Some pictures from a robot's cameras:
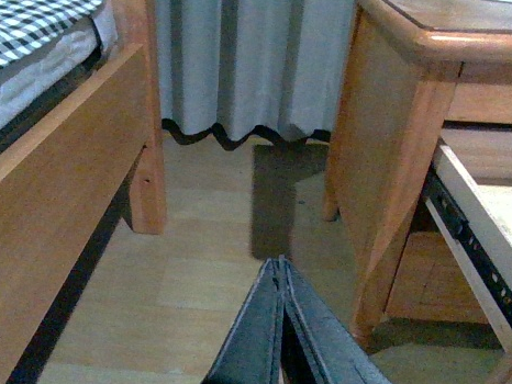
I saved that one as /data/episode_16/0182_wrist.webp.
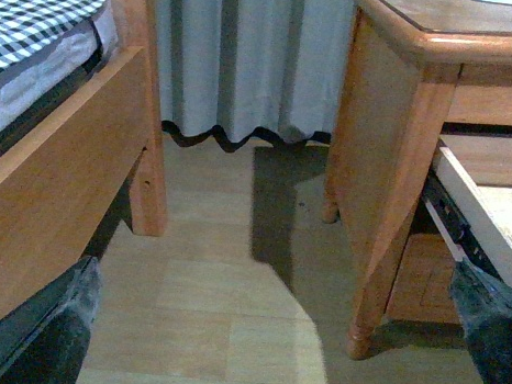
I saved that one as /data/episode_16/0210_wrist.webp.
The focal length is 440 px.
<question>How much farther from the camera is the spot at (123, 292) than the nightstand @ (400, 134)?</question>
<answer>Roughly 27.0 centimeters.</answer>
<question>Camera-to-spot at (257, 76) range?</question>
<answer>The depth is 108.8 centimeters.</answer>
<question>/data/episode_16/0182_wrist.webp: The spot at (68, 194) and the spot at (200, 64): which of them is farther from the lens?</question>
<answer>The spot at (200, 64), I'd say.</answer>
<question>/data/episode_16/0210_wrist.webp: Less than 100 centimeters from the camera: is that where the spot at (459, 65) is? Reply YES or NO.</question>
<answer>YES</answer>
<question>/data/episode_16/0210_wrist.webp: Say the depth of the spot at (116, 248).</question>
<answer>85.1 centimeters or so.</answer>
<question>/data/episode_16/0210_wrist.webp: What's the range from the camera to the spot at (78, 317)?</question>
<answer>The depth is 8.7 centimeters.</answer>
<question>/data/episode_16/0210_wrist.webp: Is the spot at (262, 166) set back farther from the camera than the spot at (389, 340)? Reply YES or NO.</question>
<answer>YES</answer>
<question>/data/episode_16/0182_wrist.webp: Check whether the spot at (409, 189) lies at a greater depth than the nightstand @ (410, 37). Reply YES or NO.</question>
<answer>YES</answer>
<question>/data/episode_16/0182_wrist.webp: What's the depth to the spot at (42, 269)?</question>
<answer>Roughly 39.5 centimeters.</answer>
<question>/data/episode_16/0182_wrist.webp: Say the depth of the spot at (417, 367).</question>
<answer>Estimated at 65.4 centimeters.</answer>
